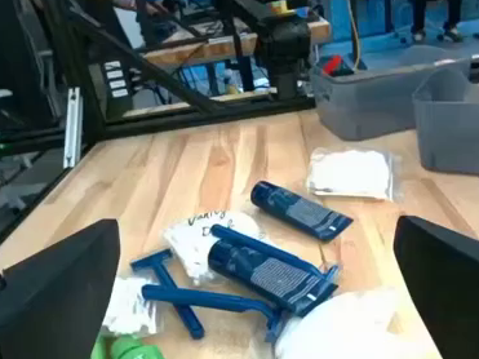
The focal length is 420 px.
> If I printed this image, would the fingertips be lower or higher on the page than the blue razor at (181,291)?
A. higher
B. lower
A
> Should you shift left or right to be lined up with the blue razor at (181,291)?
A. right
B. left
B
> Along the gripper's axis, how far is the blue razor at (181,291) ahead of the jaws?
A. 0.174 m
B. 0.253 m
A
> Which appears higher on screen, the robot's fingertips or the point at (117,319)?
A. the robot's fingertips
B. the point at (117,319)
A
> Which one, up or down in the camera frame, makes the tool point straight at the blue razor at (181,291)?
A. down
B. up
A
